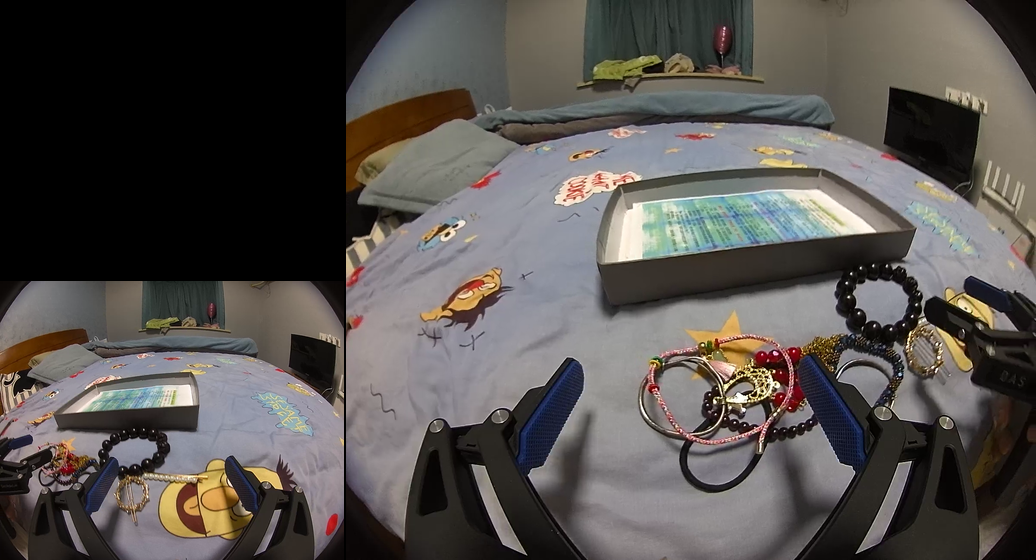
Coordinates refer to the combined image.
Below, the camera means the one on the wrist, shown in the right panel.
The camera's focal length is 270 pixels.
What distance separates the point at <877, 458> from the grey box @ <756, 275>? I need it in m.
0.153

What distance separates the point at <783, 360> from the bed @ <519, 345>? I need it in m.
0.172

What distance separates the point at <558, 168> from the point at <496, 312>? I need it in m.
0.503

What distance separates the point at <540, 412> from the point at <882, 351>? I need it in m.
0.195

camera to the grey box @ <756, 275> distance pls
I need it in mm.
189

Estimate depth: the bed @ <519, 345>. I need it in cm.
15.2

